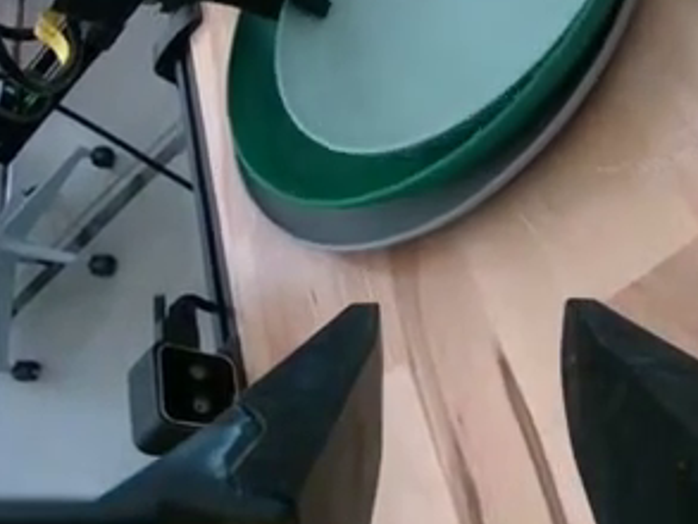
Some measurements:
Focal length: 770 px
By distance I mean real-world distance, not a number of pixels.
So how far is point x=496, y=437 from point x=439, y=89? Answer: About 15.2 centimeters, straight-line.
How far is point x=561, y=65 to point x=344, y=441? Answer: roughly 23.1 centimeters
Please tell me the depth of point x=439, y=89 as seen from the camera. Answer: Point x=439, y=89 sits about 34.2 centimeters away.
Quick one: point x=496, y=437 or point x=163, y=332, which is farther out from the camera? Answer: Point x=163, y=332 is the more distant one.
